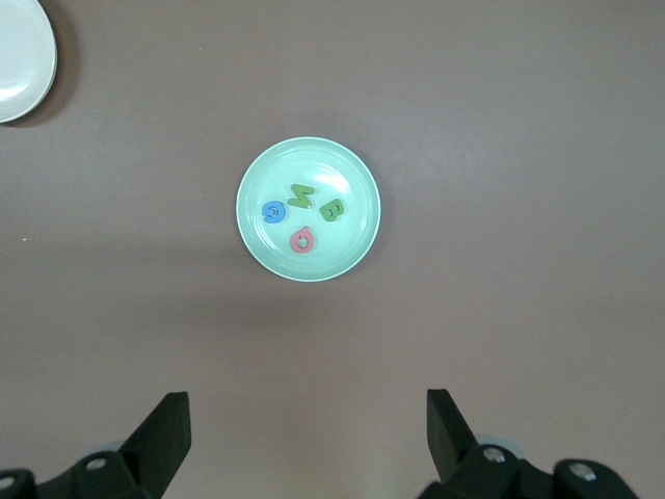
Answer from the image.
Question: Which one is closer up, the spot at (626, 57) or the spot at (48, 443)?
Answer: The spot at (626, 57).

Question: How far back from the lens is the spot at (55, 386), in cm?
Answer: 62.1 cm.

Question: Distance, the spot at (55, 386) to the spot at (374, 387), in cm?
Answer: 49.6 cm.

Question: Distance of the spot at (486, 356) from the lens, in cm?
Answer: 60.3 cm.

